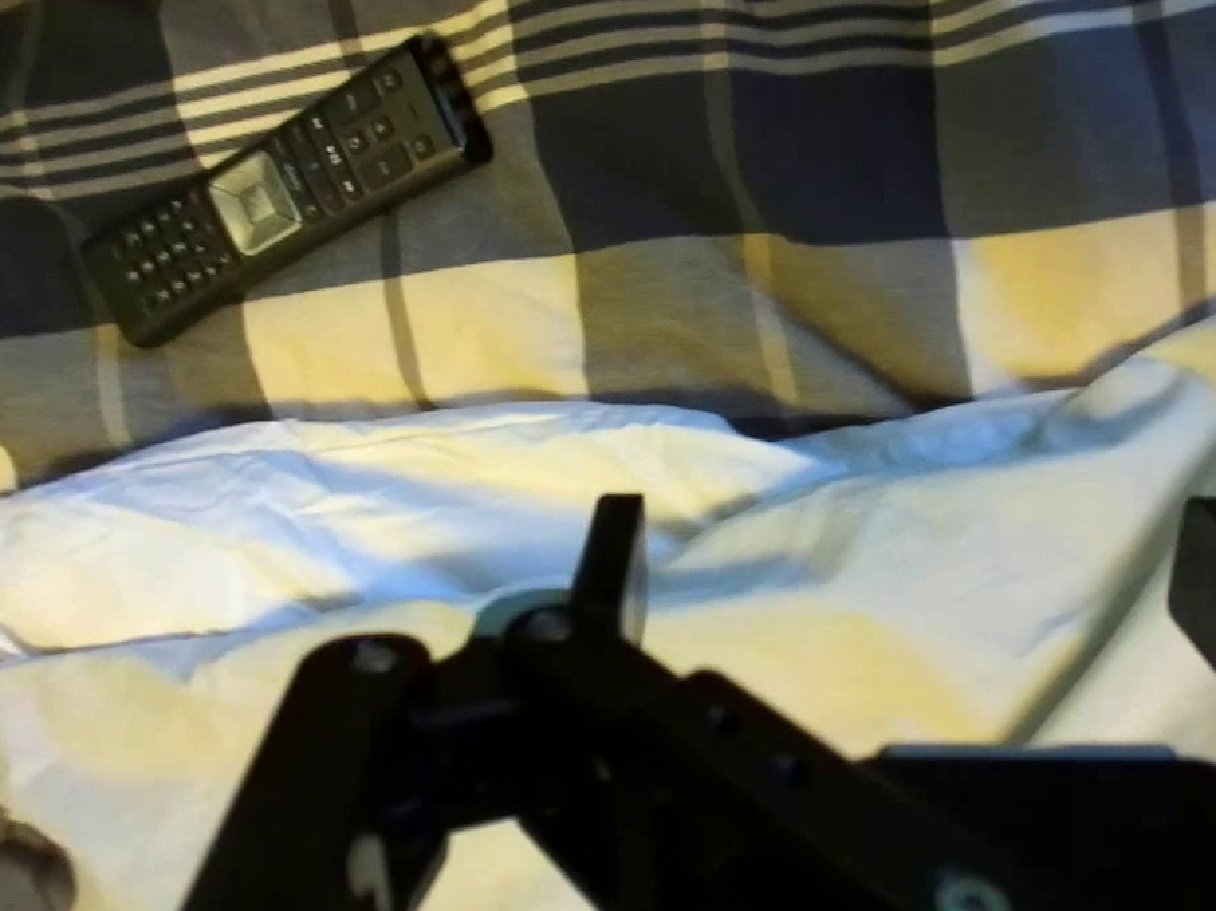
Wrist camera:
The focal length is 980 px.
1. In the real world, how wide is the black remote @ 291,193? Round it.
5 cm
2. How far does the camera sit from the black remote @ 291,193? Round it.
39 cm
